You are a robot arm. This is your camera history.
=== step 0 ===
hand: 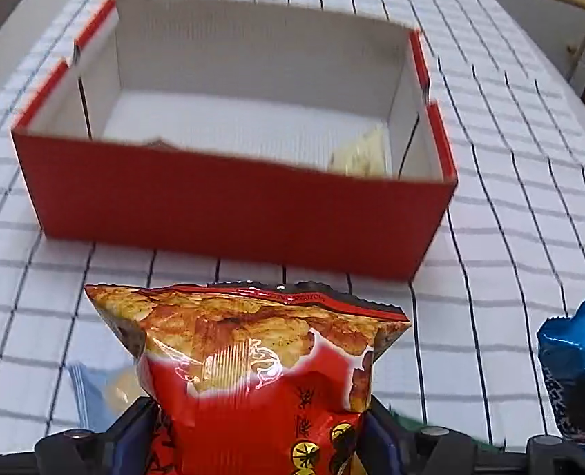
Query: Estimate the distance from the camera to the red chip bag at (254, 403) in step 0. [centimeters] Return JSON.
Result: {"result_cm": 12.0}
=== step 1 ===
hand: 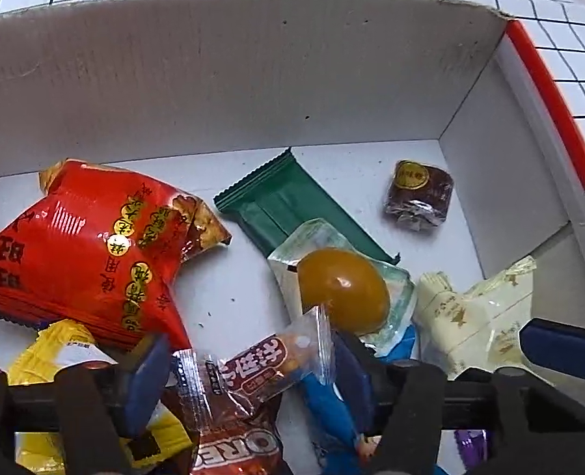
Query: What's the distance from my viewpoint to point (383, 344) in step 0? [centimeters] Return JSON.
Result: {"result_cm": 14.4}
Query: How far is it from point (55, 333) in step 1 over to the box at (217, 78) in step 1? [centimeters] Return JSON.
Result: {"result_cm": 13.6}
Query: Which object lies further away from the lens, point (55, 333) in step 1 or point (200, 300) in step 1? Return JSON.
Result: {"result": "point (200, 300) in step 1"}
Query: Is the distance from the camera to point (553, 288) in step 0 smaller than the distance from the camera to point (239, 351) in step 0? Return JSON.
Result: {"result": false}
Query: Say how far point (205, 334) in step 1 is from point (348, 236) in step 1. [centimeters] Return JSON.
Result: {"result_cm": 8.8}
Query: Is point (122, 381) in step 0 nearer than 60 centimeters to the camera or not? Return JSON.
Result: {"result": true}
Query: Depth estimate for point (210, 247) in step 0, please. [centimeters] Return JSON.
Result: {"result_cm": 36.5}
